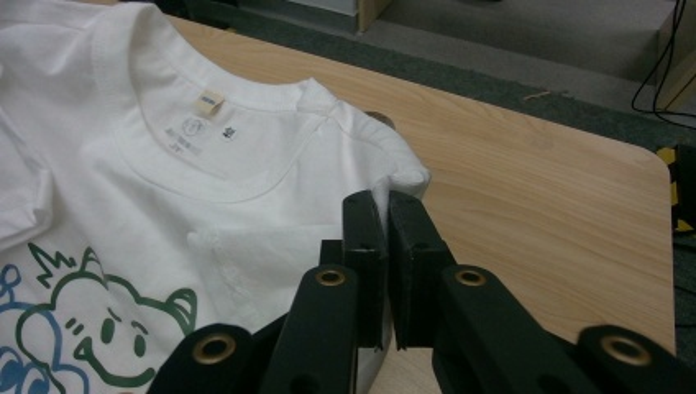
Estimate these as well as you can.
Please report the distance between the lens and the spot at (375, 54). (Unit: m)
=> 1.427 meters
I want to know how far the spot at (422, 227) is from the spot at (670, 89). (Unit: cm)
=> 152.0 centimeters
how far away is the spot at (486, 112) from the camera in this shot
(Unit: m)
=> 0.345 meters
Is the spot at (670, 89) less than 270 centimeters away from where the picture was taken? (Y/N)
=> Y
